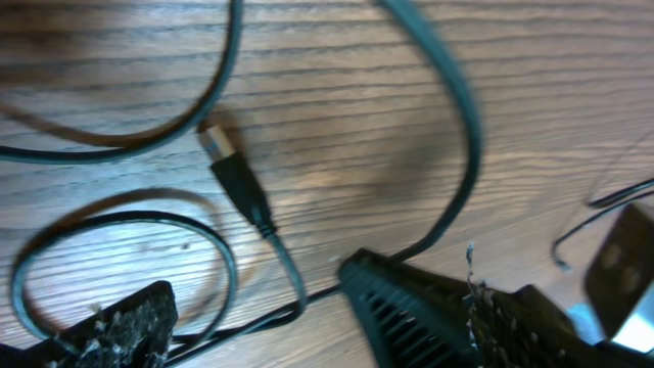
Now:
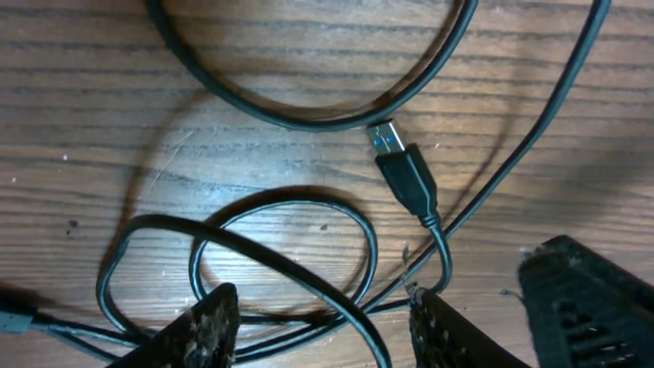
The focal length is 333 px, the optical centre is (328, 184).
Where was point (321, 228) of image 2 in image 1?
[182, 248]
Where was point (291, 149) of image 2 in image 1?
[123, 180]
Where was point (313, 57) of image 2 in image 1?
[115, 92]
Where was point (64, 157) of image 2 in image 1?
out of view
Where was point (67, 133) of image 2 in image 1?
out of view
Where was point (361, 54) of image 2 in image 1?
[166, 83]
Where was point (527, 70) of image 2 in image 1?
[335, 77]
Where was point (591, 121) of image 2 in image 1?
[406, 112]
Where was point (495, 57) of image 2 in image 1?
[300, 70]
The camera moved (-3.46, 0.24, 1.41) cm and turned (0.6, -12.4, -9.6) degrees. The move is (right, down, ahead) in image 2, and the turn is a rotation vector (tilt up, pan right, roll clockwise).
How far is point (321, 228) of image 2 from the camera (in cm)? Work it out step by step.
In image 1: (182, 248)
Lens distortion: small
Without the rotation = (182, 248) rotated by (-0.6, 12.4, 9.6) degrees = (253, 229)
Parallax in x = 253 − 321 = -68 px
Pixels from centre = 253 − 328 = -75 px
Depth = (focal length × move right − pixels from centre × move ahead) / parallax = (333 × (-3.46) − (-75) × 1.41) / (-68) = (-1152.18 − (-105.75)) / (-68) = -1046.43 / (-68) = 15.4 cm
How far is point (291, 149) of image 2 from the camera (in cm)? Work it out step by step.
In image 1: (123, 180)
Lens distortion: small
Without the rotation = (123, 180) rotated by (-0.6, 12.4, 9.6) degrees = (215, 159)
Parallax in x = 215 − 291 = -76 px
Pixels from centre = 215 − 328 = -113 px
Depth = (focal length × move right − pixels from centre × move ahead) / parallax = (333 × (-3.46) − (-113) × 1.41) / (-76) = (-1152.18 − (-159.33)) / (-76) = -992.85 / (-76) = 13.1 cm
